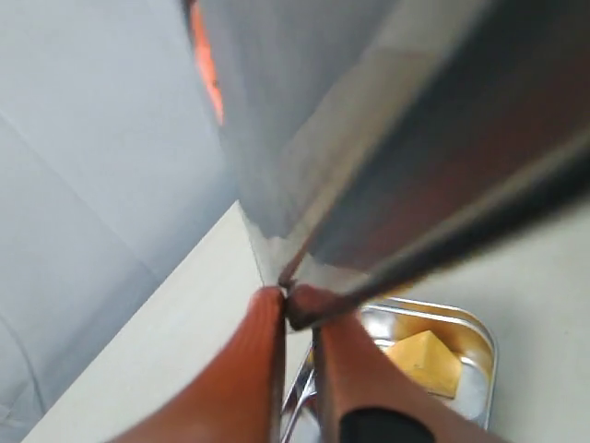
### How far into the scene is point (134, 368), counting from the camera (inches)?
The camera is separated from point (134, 368) by 21.9 in.

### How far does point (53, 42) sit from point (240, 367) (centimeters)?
The vector from point (240, 367) to point (53, 42) has a length of 54.5 cm.

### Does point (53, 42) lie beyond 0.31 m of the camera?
Yes

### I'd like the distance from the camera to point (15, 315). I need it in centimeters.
Point (15, 315) has a depth from the camera of 53.6 cm.

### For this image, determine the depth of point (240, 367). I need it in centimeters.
Seen from the camera, point (240, 367) lies at a depth of 7.8 cm.

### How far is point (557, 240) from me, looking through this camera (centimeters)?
Along the camera's viewing axis, point (557, 240) is 45.5 cm out.

